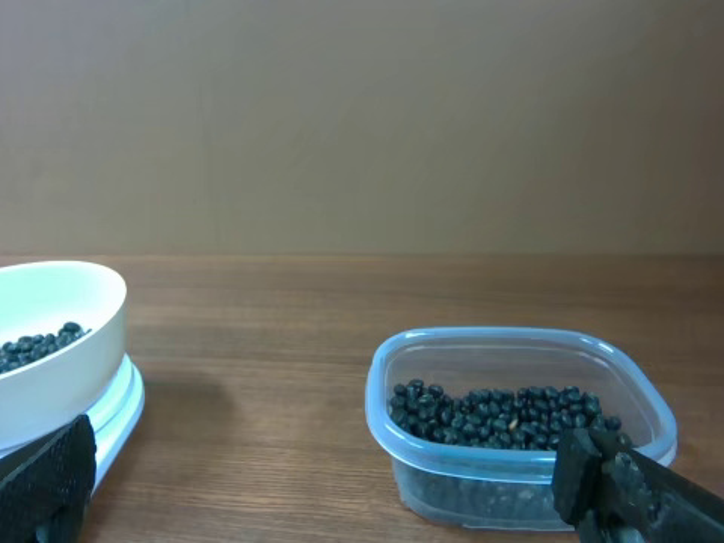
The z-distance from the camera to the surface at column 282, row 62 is 53.8 centimetres.
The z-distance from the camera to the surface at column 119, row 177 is 60.3 centimetres.
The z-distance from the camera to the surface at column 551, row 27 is 51.6 centimetres.
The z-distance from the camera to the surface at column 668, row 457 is 24.3 centimetres.
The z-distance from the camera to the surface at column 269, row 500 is 30.2 centimetres.
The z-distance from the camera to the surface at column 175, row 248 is 64.4 centimetres.
